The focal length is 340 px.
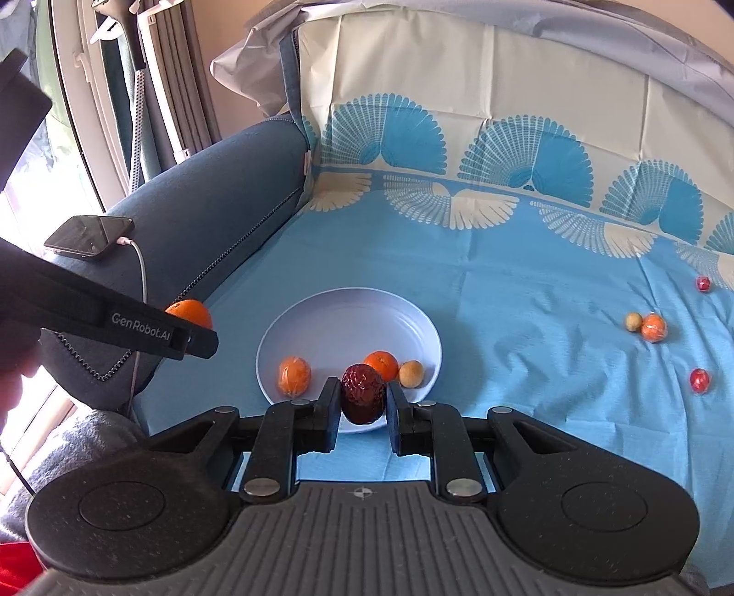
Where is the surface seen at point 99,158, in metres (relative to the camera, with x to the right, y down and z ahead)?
(-0.870, -0.490, 0.799)

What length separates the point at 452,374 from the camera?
1.154 feet

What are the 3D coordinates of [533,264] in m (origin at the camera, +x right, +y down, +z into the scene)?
(0.251, -0.064, 0.468)

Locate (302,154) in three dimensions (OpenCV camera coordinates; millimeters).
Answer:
(-128, -312, 649)

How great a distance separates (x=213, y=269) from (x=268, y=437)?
0.45 m

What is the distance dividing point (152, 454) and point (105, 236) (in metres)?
0.39

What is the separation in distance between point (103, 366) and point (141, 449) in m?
0.34

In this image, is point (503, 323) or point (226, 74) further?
point (226, 74)

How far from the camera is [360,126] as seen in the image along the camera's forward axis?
2.030 ft

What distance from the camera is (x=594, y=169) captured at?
509 mm

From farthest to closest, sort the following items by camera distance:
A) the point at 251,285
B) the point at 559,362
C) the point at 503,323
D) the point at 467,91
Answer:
the point at 467,91
the point at 251,285
the point at 503,323
the point at 559,362

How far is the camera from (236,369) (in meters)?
0.37

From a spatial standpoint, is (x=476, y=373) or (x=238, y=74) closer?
(x=476, y=373)

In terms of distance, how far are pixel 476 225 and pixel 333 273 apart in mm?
252

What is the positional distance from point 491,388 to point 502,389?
0.01 m

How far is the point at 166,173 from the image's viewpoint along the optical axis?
1.543 feet

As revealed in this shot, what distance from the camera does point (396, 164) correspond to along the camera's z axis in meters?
0.64

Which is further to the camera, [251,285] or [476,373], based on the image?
[251,285]

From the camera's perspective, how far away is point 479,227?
538 millimetres

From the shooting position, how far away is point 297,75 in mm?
613

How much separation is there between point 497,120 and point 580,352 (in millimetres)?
439

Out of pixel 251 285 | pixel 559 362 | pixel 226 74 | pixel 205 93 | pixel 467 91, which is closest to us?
pixel 559 362

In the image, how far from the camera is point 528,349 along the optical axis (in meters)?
0.36
